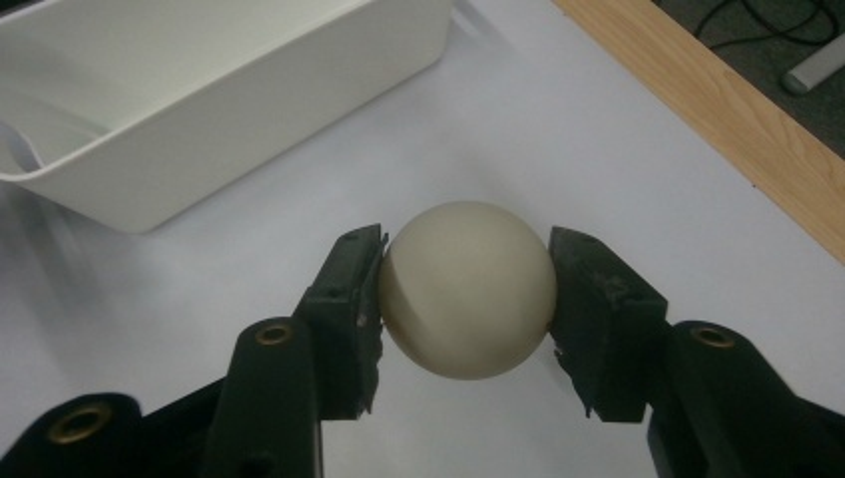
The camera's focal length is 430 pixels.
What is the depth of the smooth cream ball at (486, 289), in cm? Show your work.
True span: about 3.7 cm
Opposite edges: (379, 289), (555, 289)
Span in pixels = 555 - 379 = 176 px
Distance = focal length * true span / span in pixels = 430 * 3.7 / 176 = 9.0 cm
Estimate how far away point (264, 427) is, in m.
0.05
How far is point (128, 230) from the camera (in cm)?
26.7
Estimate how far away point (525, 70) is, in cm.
34.3
